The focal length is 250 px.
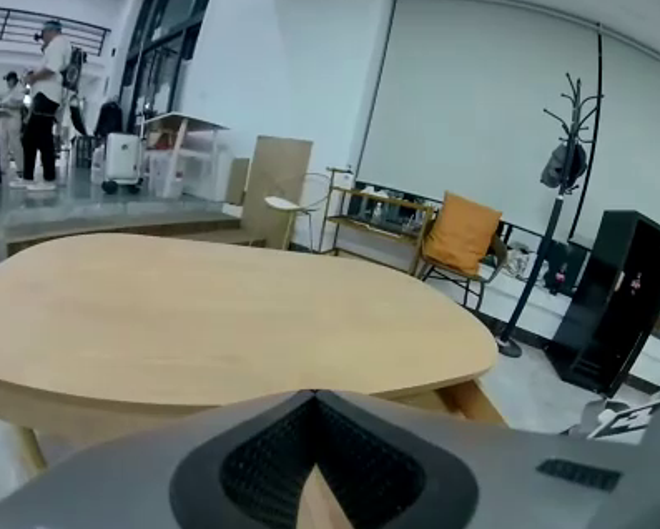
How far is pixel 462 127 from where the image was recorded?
1.696 metres

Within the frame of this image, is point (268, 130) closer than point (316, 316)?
No

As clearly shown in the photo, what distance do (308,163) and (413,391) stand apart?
2.073 m

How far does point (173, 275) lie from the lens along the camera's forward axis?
0.402m

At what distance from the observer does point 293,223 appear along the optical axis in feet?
7.420

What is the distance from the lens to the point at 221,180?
238.7 centimetres

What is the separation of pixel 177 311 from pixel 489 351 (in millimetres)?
515

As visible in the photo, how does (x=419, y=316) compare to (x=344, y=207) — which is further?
(x=344, y=207)

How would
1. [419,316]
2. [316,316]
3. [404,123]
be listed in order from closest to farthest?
[316,316], [419,316], [404,123]

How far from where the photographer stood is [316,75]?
6.235 feet

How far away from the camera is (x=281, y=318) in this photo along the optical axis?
14.25 inches

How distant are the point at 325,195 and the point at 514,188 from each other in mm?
1485

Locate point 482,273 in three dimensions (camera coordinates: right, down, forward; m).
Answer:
(1.112, 0.063, 1.687)

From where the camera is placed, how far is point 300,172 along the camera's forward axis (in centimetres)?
210.5

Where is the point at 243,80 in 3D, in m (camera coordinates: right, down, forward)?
(-0.884, -1.943, 2.217)

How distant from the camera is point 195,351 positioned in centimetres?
24.9

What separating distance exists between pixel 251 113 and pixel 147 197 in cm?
129.3

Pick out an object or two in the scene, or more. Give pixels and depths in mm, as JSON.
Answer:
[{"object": "table", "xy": [200, 318], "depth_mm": 309}]
